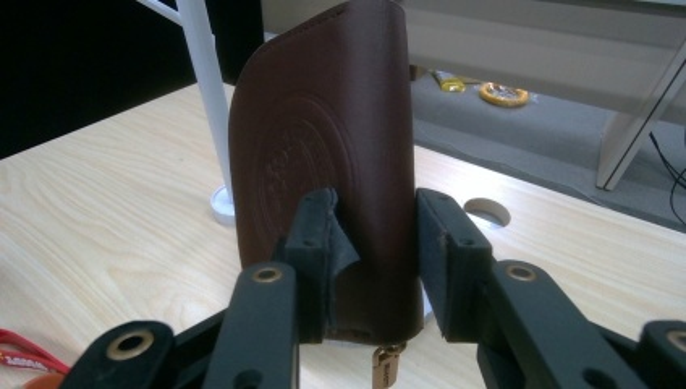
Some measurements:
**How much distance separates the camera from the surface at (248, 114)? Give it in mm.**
The camera is 148 mm from the surface at (248, 114).

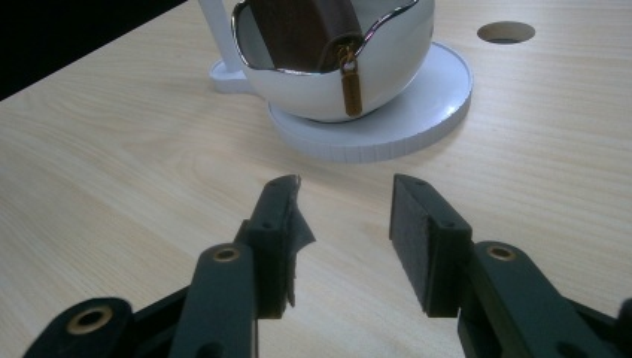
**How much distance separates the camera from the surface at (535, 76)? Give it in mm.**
The camera is 260 mm from the surface at (535, 76).

